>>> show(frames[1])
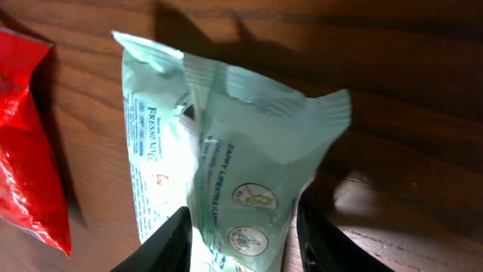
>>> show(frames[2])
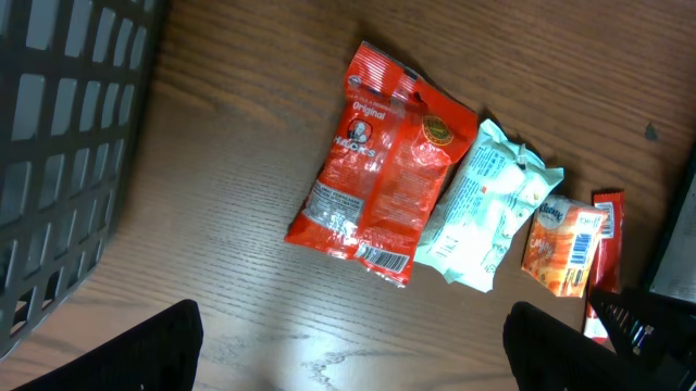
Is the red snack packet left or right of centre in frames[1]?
Left
